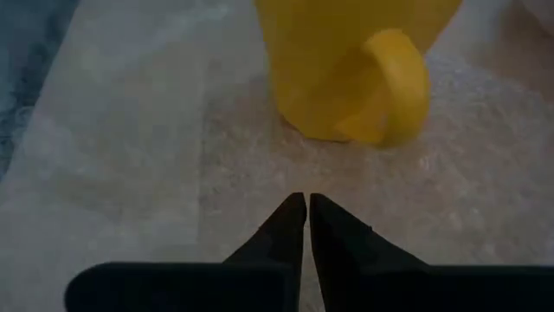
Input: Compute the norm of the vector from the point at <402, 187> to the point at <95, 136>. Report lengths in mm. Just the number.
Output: 195
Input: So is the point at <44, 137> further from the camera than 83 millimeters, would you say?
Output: Yes
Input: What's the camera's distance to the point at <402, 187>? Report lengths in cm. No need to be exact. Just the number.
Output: 16
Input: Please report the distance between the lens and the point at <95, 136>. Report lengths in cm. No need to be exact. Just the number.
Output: 18
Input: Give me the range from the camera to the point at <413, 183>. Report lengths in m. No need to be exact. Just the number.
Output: 0.16
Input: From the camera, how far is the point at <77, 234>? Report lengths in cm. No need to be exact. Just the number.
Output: 15
